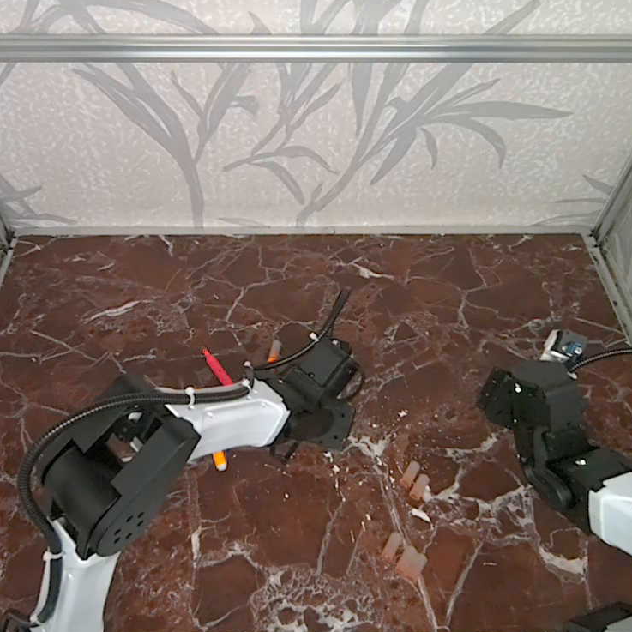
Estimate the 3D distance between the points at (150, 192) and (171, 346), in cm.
32.2
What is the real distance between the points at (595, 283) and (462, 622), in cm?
66.7
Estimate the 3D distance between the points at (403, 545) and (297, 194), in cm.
65.6
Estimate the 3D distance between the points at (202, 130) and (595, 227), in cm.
80.4
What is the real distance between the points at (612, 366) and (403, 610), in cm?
54.6
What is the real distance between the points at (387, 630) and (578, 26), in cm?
91.0
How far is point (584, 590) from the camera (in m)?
0.824
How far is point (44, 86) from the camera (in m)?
1.033
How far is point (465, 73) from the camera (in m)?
1.035
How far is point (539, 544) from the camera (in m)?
0.859
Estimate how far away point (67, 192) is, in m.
1.206
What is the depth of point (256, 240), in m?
1.228
